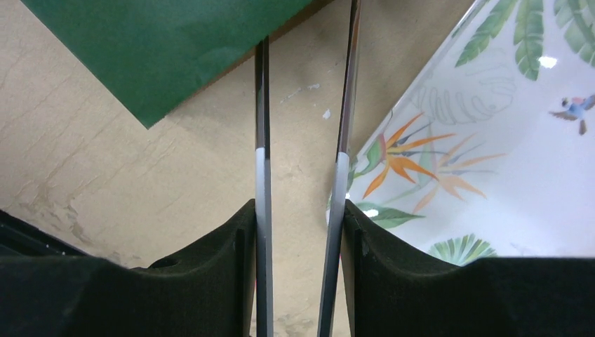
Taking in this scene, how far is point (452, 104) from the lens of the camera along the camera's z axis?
208 millimetres

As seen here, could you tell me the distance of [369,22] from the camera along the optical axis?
0.636ft

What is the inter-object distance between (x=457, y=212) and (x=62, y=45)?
0.31 meters

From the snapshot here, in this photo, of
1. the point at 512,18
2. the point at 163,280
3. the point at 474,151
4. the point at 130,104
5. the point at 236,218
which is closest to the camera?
the point at 163,280

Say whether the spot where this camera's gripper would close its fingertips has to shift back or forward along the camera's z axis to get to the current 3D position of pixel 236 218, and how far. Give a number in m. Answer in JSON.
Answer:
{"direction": "back", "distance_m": 0.037}

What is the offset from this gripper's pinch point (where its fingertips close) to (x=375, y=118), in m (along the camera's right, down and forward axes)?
(0.053, -0.055, 0.069)

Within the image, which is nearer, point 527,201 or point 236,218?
point 236,218

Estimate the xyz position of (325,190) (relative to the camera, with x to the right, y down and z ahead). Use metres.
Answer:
(0.018, 0.014, 0.243)

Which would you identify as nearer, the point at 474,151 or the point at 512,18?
the point at 512,18

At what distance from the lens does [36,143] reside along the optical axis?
0.24m

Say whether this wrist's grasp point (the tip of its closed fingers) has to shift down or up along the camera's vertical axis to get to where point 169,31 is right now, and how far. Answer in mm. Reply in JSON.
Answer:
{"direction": "up", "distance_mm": 74}

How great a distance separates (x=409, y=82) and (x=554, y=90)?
96 mm

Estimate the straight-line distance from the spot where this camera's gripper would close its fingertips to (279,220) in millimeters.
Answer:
110

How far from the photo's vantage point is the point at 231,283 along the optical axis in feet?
0.27

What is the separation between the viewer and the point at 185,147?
23.2cm

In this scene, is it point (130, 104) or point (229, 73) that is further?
point (229, 73)

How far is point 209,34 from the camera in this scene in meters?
0.12

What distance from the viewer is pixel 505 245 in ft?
0.82

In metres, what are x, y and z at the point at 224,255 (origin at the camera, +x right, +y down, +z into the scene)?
(-0.021, 0.022, 0.081)

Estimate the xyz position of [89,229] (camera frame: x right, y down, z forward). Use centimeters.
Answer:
(-19.0, 5.0, 26.6)

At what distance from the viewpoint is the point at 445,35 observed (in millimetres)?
195

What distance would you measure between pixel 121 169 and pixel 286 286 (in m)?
0.17

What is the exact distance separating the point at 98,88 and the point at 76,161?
6.7 centimetres

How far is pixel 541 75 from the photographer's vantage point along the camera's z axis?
7.76 inches

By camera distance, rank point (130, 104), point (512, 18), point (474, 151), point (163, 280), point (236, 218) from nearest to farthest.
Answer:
point (163, 280) → point (236, 218) → point (130, 104) → point (512, 18) → point (474, 151)

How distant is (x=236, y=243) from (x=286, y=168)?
0.14m

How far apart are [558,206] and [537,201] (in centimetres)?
1.7
